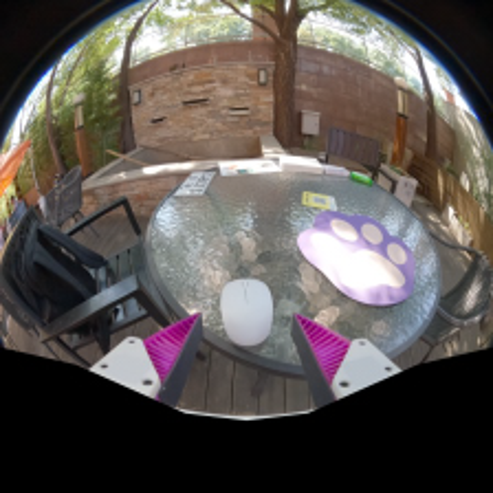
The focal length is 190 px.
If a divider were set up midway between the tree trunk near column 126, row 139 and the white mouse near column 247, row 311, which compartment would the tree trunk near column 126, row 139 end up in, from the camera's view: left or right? left
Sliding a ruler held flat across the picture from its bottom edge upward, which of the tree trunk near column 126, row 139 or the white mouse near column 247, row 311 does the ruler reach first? the white mouse
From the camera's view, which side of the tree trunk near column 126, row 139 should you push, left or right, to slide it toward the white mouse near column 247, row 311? left
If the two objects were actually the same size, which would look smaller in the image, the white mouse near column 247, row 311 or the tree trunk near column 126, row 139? the tree trunk
